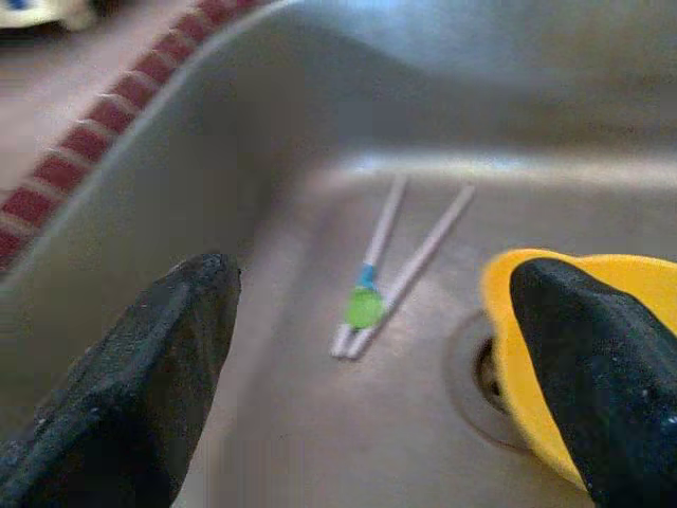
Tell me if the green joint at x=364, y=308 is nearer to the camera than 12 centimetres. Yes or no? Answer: no
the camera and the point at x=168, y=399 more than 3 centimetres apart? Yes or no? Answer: yes
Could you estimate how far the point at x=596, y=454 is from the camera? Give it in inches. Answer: Its depth is about 2.7 inches.
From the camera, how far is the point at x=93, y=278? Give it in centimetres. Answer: It's 20.7 centimetres away.
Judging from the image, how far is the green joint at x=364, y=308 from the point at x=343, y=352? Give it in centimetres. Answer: Just about 3.2 centimetres.
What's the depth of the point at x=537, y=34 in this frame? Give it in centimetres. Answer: I'd say 21.5 centimetres.
